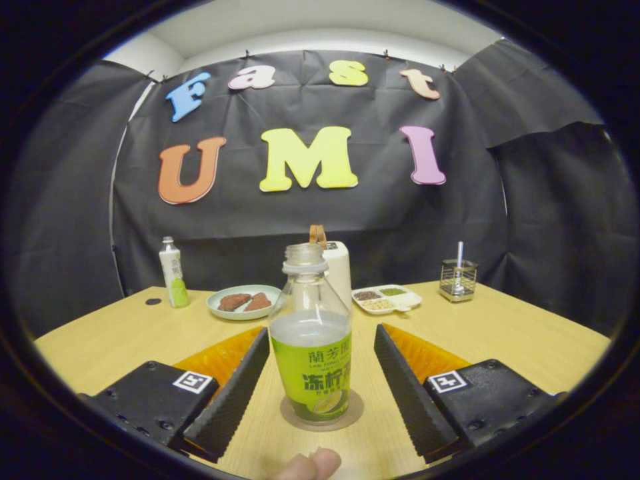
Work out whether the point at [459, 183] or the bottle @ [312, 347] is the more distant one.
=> point at [459, 183]
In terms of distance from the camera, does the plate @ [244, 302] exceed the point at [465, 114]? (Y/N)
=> N
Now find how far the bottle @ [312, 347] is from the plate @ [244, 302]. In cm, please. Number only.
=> 48
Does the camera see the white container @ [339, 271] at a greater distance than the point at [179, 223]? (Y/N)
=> N
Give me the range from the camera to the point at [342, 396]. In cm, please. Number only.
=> 13
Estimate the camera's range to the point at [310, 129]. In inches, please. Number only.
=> 28
